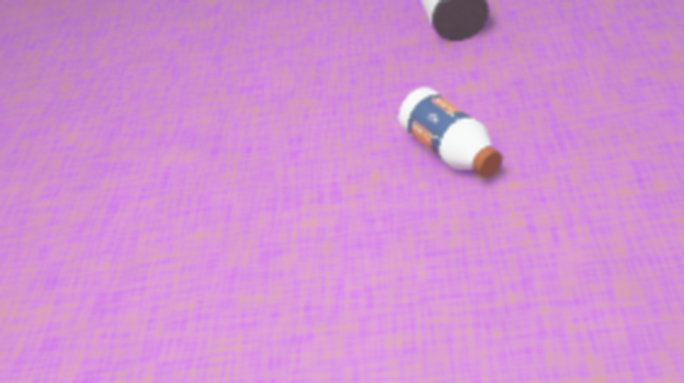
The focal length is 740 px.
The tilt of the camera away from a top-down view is 47°.
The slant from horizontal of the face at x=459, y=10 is 90°.
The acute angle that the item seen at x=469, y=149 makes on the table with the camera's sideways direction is 58°.
